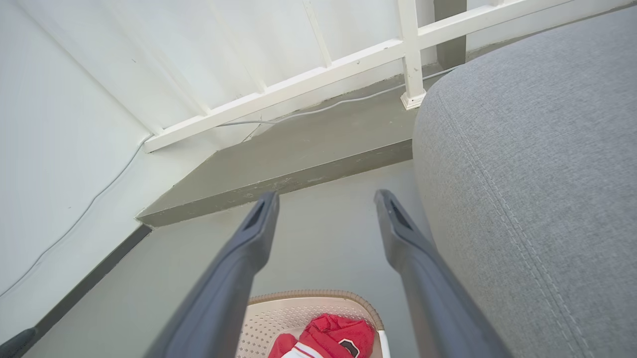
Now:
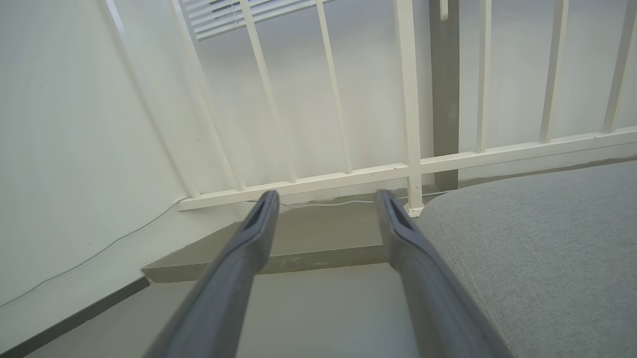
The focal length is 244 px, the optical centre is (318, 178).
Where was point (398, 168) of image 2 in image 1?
[390, 46]
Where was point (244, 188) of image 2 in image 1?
[208, 111]
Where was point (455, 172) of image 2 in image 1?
[462, 40]
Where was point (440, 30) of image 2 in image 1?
out of view
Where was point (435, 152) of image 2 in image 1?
[436, 13]
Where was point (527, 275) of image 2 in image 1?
[593, 184]
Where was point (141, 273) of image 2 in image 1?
[138, 222]
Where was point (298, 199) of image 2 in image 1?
[279, 111]
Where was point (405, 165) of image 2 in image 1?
[398, 41]
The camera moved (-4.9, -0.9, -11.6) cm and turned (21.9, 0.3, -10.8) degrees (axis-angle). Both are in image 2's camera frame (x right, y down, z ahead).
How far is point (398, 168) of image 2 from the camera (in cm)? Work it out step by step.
Match in image 1: (390, 46)
Lens distortion: small
Corrected for the turn = (390, 46) rotated by (-21.9, -0.3, 10.8) degrees = (394, 163)
Disparity in y = 163 - 168 = -5 px, too small to triangulate
Estimated depth ≈ 76.2 cm
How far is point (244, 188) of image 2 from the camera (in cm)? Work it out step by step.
Match in image 1: (208, 111)
Lens distortion: small
Corrected for the turn = (208, 111) rotated by (-21.9, -0.3, 10.8) degrees = (217, 187)
Disparity in x = 217 - 244 = -27 px
Pixels from centre = 217 - 318 = -101 px
Depth = (focal length * move right - pixels from centre * move ahead) / disparity = (244 * (-4.9) - (-101) * (-11.6)) / (-27) = (-1195.6 - 1171.6) / (-27) = -2367.2 / (-27) = 87.7 cm
